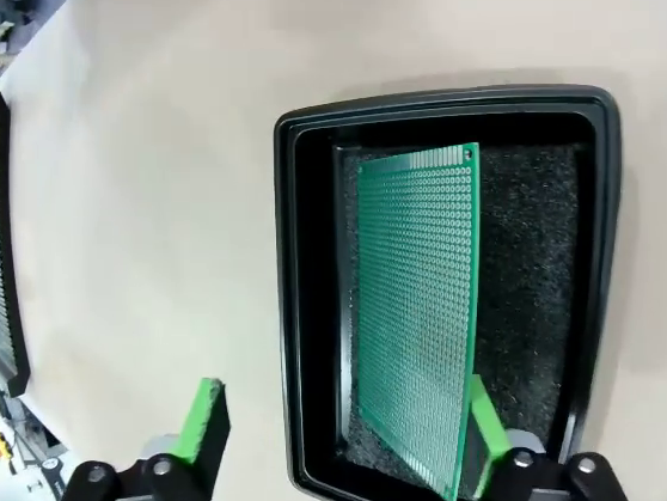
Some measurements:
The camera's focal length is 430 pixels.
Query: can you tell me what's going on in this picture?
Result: a gripper with bright green pads on its fingers is reaching into a black tray where a green perforated circuit board is tilted up.
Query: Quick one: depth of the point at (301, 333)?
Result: 0.193 m or so.
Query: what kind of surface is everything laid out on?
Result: it looks like a smooth, light beige tabletop.
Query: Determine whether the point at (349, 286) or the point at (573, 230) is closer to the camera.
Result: The point at (573, 230) is closer.
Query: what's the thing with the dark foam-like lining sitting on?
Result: it's sitting on a plain, pale beige surface.
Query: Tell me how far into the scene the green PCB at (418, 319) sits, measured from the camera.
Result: Close to 0.155 m.
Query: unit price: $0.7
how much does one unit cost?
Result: one unit costs $0.7.
